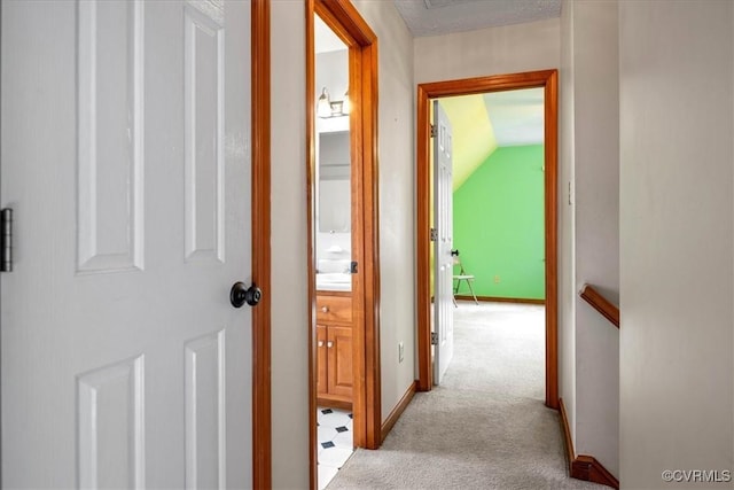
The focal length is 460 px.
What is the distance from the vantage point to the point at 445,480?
2059 mm

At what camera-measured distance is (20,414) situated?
690 mm

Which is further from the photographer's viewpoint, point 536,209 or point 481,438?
point 536,209

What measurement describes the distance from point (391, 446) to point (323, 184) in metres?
1.86

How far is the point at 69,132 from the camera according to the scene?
2.53 ft

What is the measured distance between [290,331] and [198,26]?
94 centimetres

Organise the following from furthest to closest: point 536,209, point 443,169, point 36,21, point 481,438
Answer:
point 536,209 → point 443,169 → point 481,438 → point 36,21

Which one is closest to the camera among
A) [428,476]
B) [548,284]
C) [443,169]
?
[428,476]

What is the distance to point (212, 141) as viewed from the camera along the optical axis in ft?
3.68

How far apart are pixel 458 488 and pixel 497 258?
6.12 meters

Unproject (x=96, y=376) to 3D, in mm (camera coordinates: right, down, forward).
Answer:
(-482, 235, 812)

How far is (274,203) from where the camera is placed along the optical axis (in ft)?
4.72

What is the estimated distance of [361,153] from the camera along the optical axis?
7.79ft

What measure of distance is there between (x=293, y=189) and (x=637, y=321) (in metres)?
1.09

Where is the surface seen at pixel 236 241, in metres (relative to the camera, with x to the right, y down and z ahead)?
(-0.35, -0.01, 1.22)

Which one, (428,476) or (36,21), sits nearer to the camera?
(36,21)

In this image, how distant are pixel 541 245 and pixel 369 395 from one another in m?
5.96

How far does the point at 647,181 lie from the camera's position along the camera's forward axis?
0.71 m

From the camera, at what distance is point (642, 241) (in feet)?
2.45

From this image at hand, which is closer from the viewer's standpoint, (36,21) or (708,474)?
(708,474)

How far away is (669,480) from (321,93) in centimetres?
312

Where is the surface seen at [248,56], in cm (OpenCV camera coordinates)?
(-33, -53, 128)

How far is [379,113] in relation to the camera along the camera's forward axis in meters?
2.48
